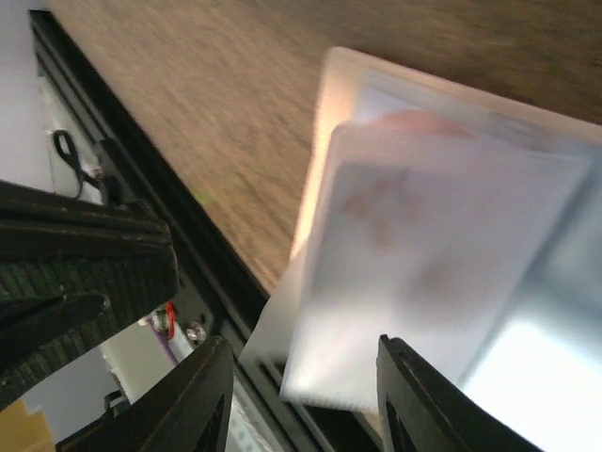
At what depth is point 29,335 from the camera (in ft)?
0.24

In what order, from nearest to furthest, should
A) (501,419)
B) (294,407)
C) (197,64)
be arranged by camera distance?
(501,419) → (197,64) → (294,407)

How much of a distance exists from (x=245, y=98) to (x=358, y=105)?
0.225 feet

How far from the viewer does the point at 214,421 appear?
85 mm

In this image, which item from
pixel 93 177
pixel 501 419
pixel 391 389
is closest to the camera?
pixel 391 389

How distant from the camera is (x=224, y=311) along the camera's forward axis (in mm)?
248

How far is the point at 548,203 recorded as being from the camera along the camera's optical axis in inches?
3.44

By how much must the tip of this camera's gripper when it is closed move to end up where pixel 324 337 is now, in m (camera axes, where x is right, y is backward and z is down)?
(0.006, -0.006, -0.004)

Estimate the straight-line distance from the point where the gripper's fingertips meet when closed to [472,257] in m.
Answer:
0.05

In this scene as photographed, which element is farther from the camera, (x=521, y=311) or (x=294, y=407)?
(x=294, y=407)

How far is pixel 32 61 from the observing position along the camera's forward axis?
438mm

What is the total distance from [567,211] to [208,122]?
0.17 metres

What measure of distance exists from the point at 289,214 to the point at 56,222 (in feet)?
0.37

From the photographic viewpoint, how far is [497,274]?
0.10 metres

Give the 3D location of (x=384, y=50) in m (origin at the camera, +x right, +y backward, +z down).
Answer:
(0.027, -0.115, -0.055)

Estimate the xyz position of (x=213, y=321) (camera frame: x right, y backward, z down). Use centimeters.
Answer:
(-5.8, -25.1, 6.5)

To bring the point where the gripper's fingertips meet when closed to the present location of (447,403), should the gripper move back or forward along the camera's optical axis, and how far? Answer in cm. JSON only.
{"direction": "back", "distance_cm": 3.4}

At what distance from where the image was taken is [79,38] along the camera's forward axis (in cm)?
30.6

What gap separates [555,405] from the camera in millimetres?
101

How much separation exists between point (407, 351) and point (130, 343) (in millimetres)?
506

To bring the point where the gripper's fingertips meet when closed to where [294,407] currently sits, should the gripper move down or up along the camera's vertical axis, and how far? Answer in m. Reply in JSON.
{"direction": "down", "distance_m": 0.075}

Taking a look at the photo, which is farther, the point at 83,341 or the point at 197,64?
the point at 197,64

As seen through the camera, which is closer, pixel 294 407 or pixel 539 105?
pixel 539 105

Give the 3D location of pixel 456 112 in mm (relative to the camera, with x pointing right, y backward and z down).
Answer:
(45, -103, -32)

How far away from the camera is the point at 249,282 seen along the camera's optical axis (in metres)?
0.22

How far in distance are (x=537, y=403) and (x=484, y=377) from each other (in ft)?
0.05
